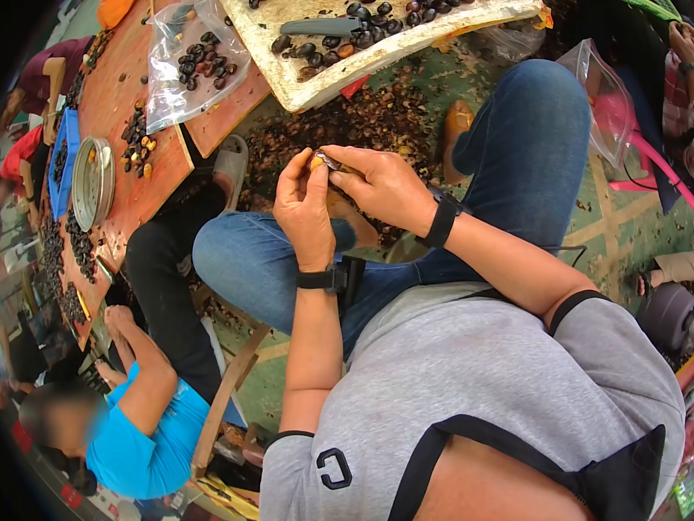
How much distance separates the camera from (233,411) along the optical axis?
65.7 centimetres

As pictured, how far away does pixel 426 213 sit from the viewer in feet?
0.866

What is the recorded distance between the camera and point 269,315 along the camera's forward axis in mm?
397

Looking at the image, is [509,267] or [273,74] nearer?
[509,267]

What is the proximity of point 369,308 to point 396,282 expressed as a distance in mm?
60

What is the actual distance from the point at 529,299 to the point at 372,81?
2.199 ft

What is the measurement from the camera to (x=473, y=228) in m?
0.259

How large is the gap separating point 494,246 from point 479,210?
3.32 inches

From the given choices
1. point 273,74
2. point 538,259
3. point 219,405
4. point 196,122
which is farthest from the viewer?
point 219,405

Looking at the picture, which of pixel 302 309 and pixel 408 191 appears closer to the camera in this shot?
pixel 408 191

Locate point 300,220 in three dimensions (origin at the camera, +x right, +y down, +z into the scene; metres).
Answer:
(-0.053, -0.045, 0.300)

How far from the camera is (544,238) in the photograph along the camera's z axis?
275mm

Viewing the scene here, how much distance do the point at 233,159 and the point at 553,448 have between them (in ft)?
2.961

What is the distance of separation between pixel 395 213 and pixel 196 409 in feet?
2.126

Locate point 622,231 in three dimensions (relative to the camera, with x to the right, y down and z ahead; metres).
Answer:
(0.987, -0.112, 0.569)

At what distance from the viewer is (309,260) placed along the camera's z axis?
0.320m

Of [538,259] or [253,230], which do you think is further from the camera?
[253,230]

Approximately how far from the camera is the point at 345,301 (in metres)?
0.388

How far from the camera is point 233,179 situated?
0.753m

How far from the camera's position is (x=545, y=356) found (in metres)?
0.157

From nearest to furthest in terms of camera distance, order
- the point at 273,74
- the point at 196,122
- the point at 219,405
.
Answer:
the point at 273,74, the point at 196,122, the point at 219,405

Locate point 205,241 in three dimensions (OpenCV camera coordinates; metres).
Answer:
(-0.222, -0.029, 0.375)

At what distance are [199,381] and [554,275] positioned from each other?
2.465 feet
